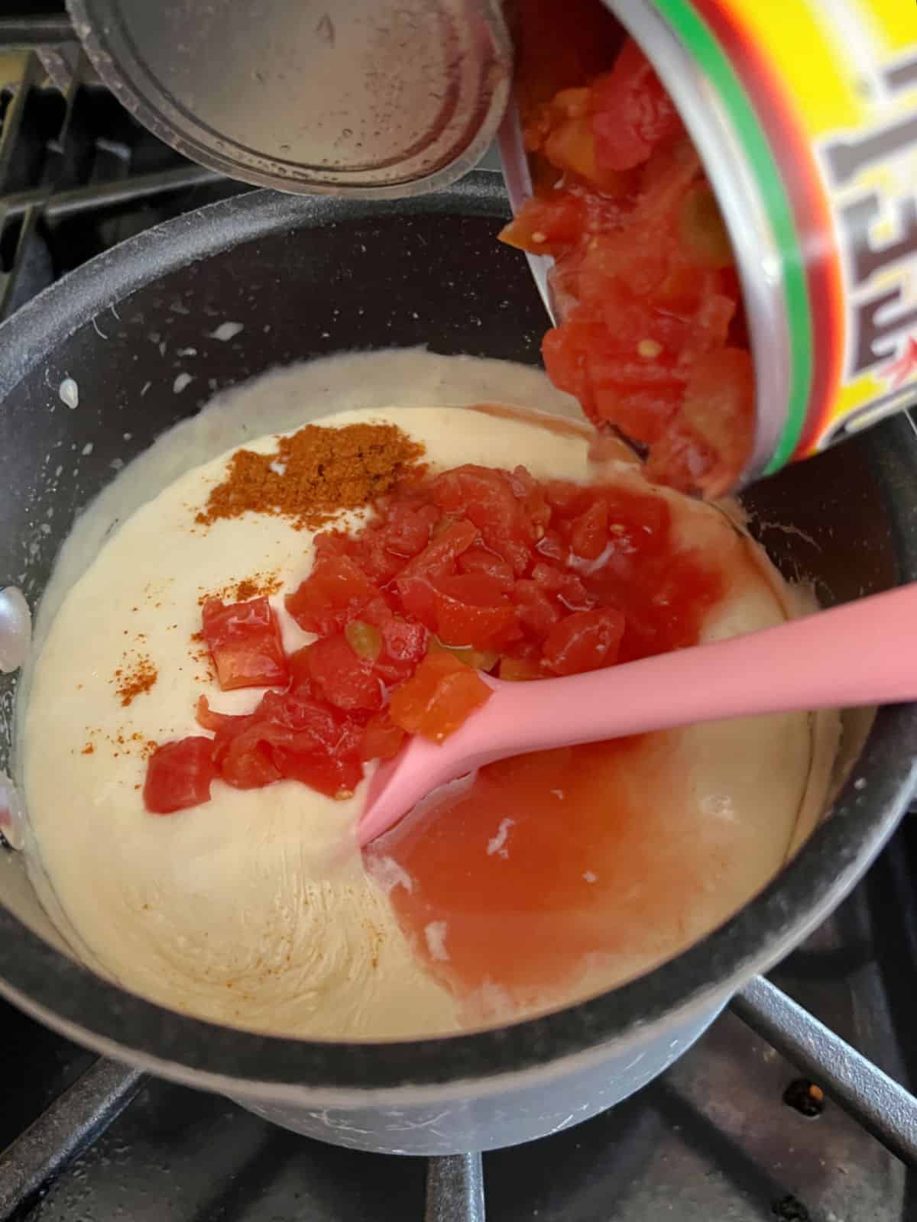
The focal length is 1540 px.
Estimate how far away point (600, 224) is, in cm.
24.2
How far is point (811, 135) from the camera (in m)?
0.197
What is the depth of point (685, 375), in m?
0.234
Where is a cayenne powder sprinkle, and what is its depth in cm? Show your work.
Pixel: (315, 473)
Edge pixels: (197, 515), (422, 446)
Size in the image = √((422 - 197)² + (515 - 446)²) = 235 px
Physical size ≈ 5.2 cm
Depth = focal length × physical size / size in the image = 1540 × 5.2 / 235 = 34.1 cm
